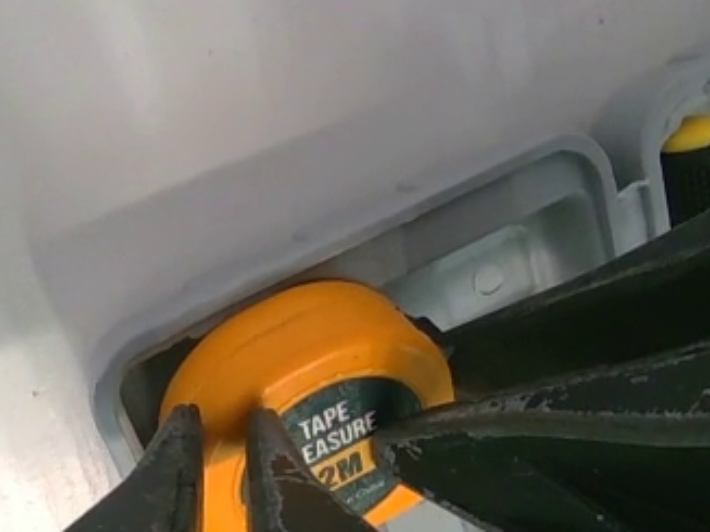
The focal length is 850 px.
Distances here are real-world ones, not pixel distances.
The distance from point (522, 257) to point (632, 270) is 65 mm.
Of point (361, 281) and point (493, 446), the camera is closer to point (493, 446).
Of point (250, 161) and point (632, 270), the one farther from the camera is point (250, 161).
